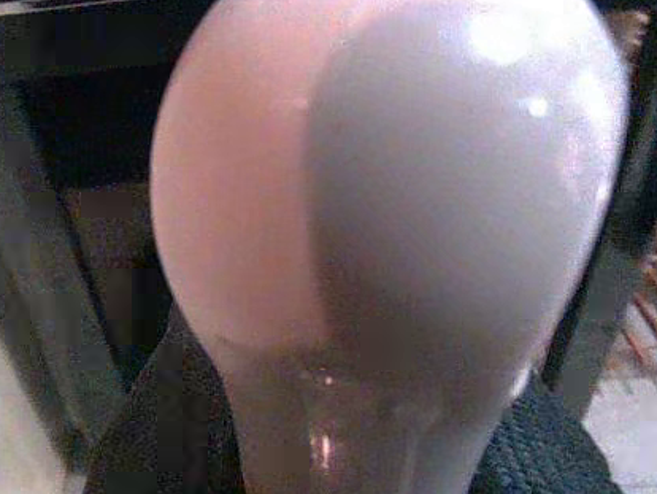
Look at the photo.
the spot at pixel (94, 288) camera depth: 73 centimeters
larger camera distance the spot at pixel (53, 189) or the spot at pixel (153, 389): the spot at pixel (53, 189)
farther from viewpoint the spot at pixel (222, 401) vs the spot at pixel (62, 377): the spot at pixel (62, 377)
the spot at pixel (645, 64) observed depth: 65 centimeters
